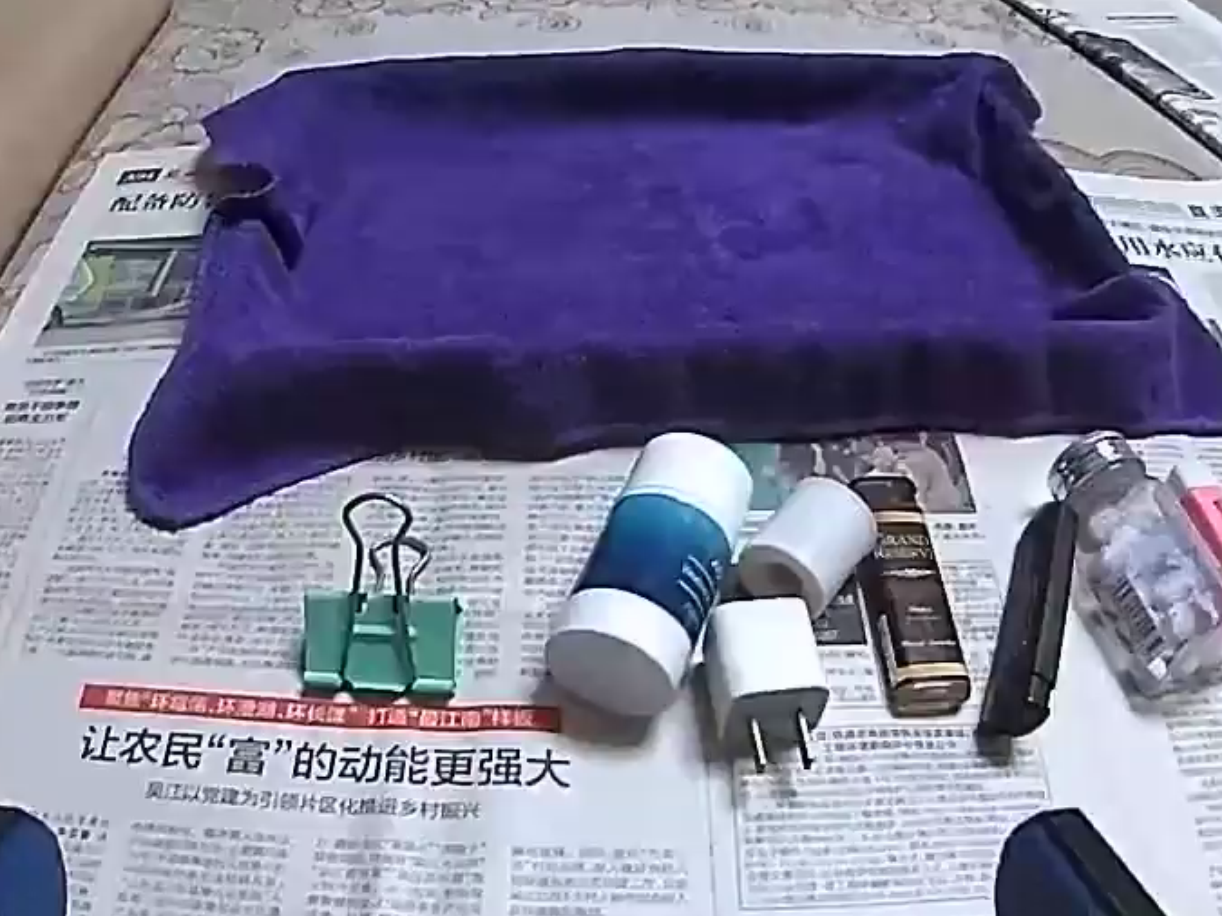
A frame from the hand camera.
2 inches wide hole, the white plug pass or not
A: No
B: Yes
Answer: B
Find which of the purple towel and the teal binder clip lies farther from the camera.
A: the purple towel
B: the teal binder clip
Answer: A
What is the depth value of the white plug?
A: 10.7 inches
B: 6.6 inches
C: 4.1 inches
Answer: A
